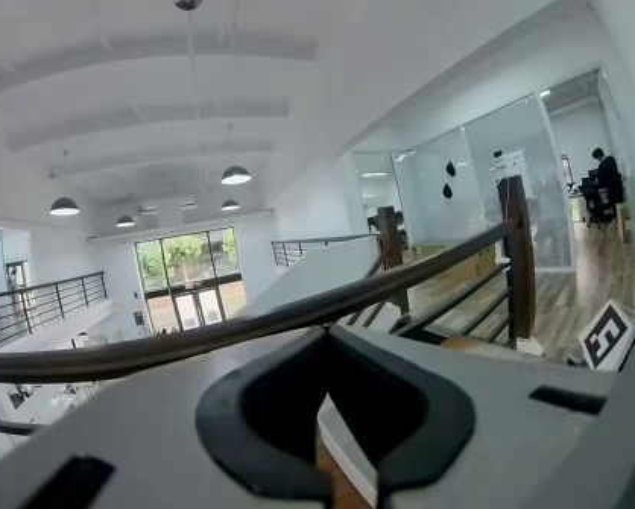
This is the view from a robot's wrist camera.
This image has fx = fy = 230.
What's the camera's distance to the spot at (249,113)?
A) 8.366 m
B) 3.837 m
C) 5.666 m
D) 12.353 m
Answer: B
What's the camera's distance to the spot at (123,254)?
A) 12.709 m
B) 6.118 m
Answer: B
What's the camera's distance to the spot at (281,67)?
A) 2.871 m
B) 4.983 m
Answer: A
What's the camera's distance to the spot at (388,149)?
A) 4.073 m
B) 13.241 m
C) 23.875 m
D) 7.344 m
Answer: A
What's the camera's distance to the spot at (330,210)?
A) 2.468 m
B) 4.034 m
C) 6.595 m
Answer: B
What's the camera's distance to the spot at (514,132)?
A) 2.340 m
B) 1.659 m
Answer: A
